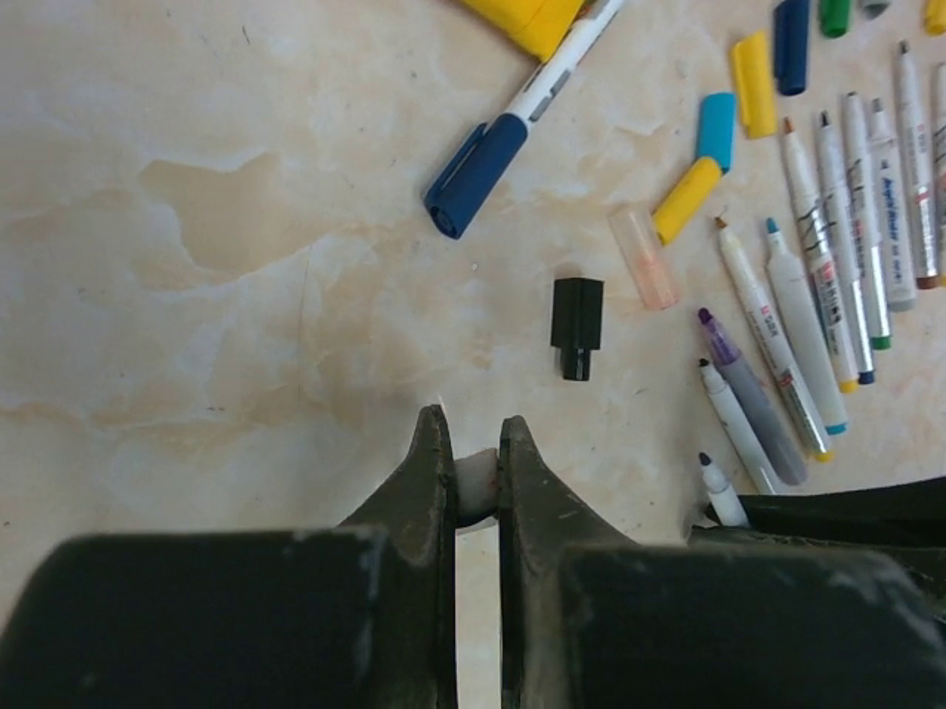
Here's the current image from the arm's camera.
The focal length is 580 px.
Query: In the real world, how long is the blue cap seen at (458,192)? [inches]
Result: Around 1.6 inches long.
Query: Which one is deeper in the image, the white pen seen at (806,198) or the blue cap seen at (458,192)?
Result: I'd go with the white pen.
Query: What is the distance between the white pen seen at (806,198) and the blue cap seen at (458,192), measured point to point? [inches]
Result: About 7.2 inches apart.
Query: Can I get the width of the blue cap seen at (458,192)? [inches]
Result: Close to 0.6 inches.
